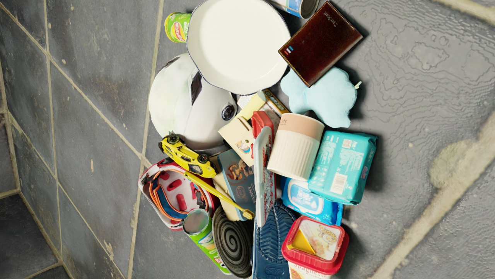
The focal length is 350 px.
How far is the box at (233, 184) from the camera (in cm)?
85.8
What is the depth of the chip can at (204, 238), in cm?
90.6
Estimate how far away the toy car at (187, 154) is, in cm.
81.4
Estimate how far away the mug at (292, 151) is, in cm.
66.6
